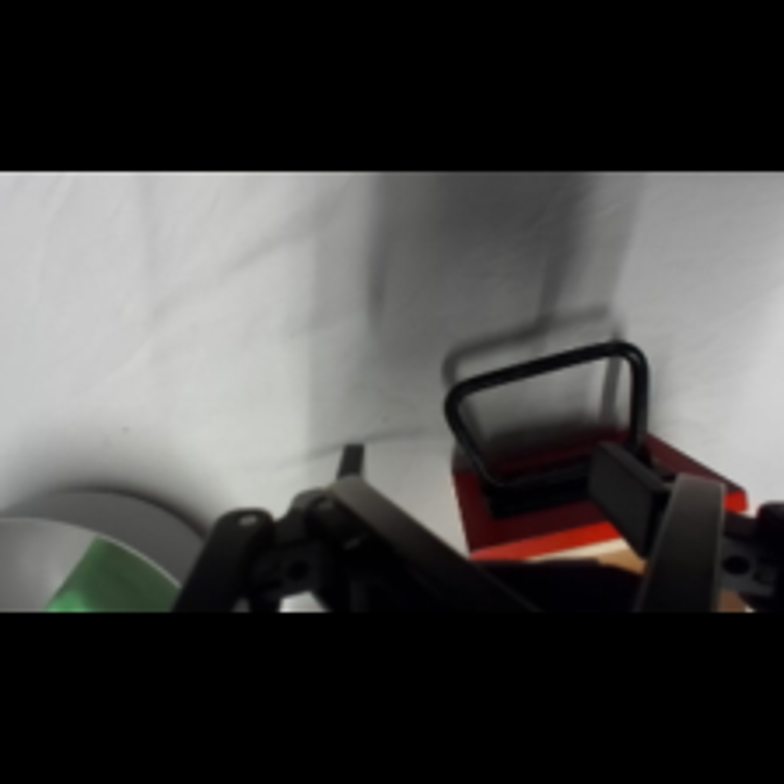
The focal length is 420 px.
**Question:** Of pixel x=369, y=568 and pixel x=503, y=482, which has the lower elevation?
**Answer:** pixel x=503, y=482

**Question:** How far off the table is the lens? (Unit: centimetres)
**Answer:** 24.2 cm

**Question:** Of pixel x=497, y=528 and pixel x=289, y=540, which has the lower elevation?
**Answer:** pixel x=497, y=528

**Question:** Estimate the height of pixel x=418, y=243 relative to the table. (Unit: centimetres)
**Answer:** 0.0 cm

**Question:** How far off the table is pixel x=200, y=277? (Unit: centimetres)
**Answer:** 0.0 cm

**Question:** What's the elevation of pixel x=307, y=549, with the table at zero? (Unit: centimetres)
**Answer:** 15.7 cm

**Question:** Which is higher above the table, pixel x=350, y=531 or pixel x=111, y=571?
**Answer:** pixel x=350, y=531

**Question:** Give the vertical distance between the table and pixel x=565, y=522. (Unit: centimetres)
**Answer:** 6.6 cm

